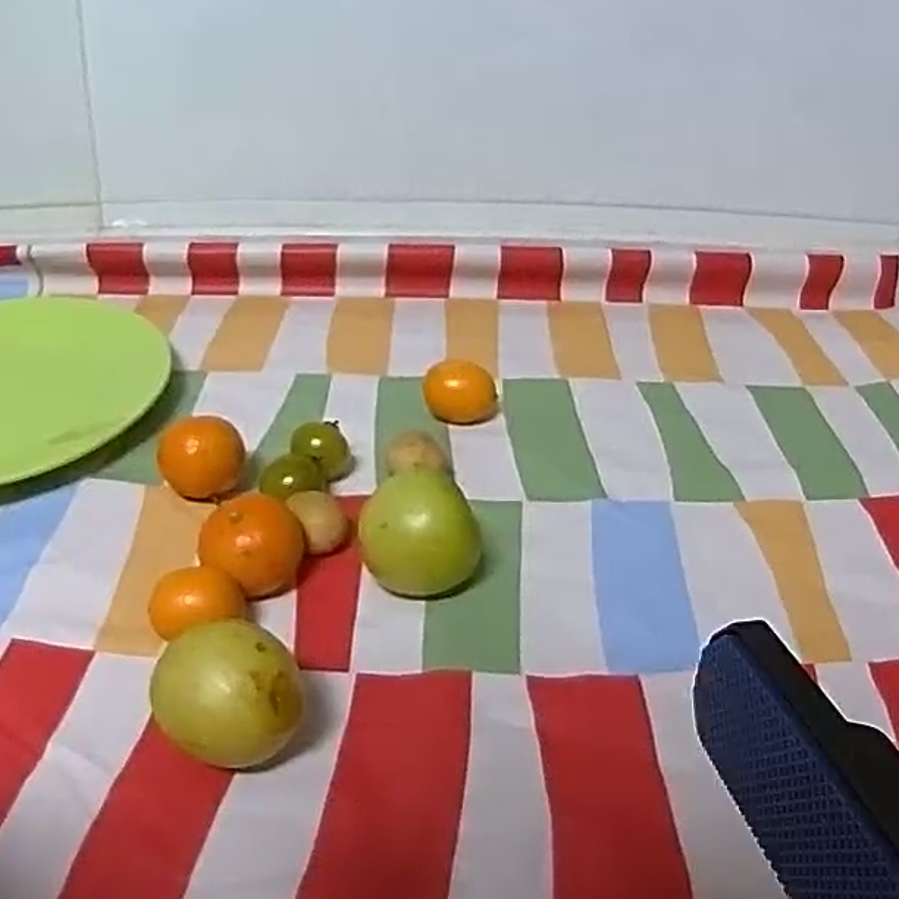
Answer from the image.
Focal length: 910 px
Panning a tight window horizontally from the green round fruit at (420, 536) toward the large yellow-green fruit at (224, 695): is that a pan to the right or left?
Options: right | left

left

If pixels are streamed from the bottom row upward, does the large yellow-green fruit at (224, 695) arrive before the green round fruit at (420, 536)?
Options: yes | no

yes

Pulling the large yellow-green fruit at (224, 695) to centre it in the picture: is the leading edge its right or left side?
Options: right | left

right

